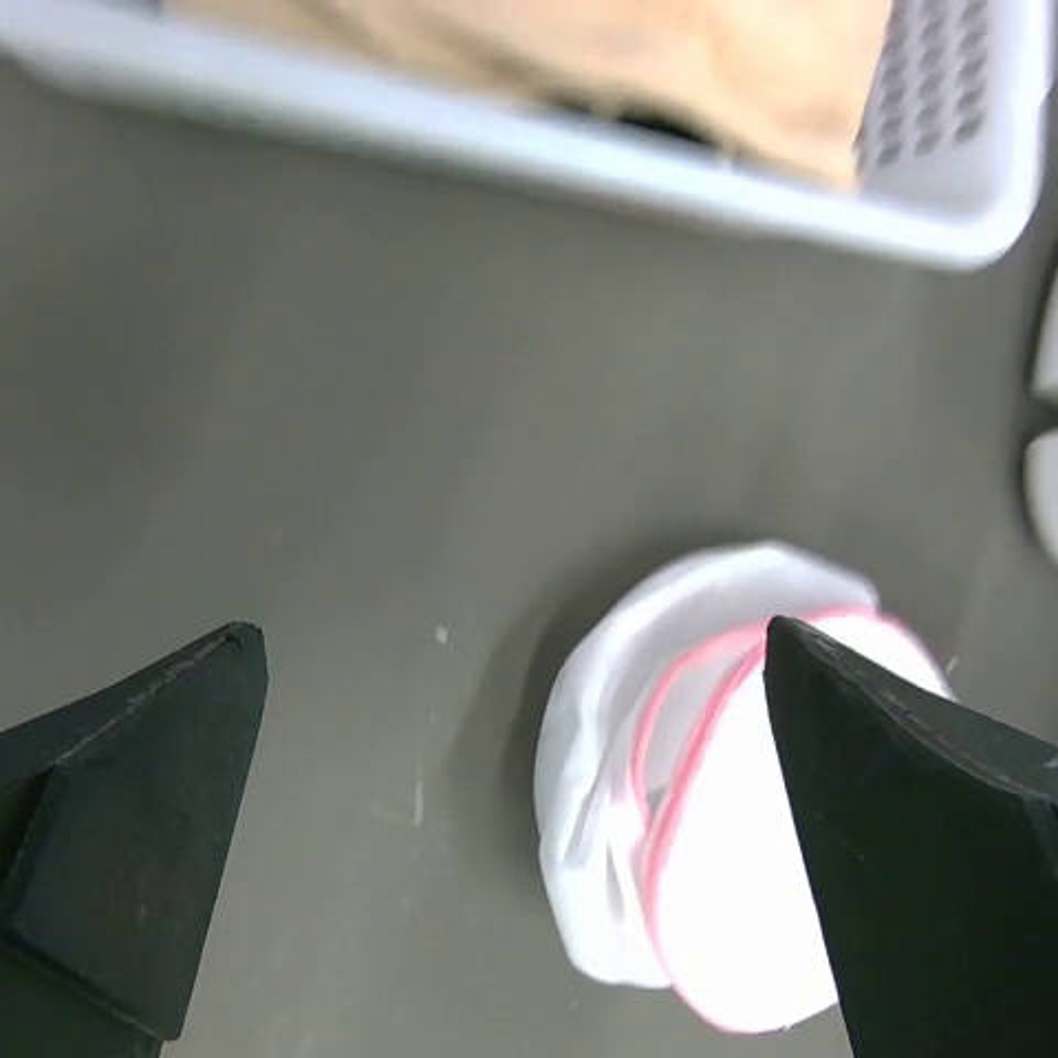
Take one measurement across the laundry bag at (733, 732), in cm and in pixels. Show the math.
Actual span ≈ 16.9 cm
Edges: (642, 986), (799, 552)
Span in the image = √((799 - 642)² + (986 - 552)²) = 462 px
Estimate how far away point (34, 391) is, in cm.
25.2
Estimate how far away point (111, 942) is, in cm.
9.4
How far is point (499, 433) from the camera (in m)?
0.318
